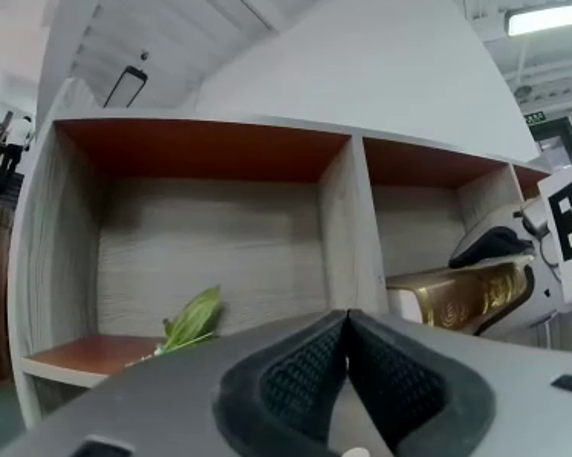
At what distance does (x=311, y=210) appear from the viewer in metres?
0.330

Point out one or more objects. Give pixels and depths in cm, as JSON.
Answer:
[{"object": "book", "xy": [459, 297], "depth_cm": 16.3}]

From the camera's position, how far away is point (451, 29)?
1.825ft

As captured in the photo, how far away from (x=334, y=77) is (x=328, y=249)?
3.160ft

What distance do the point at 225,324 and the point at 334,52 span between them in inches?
48.09

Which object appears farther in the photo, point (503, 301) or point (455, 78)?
point (455, 78)

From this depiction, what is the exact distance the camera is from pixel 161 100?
212.2cm

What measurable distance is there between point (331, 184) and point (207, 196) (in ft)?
0.549

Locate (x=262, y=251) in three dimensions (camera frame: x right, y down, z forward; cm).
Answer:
(-3.1, 3.0, 31.0)

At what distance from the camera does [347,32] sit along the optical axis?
2.951 feet

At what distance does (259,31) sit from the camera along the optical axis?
1449 mm

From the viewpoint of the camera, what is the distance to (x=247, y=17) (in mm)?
1330

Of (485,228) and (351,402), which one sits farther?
(351,402)

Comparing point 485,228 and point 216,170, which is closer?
point 485,228

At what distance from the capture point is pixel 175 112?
19.1 cm

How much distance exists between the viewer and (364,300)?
20.0 centimetres

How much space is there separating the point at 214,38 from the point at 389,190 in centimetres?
200.7

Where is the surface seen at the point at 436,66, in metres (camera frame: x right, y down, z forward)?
(0.531, -0.599, 0.597)
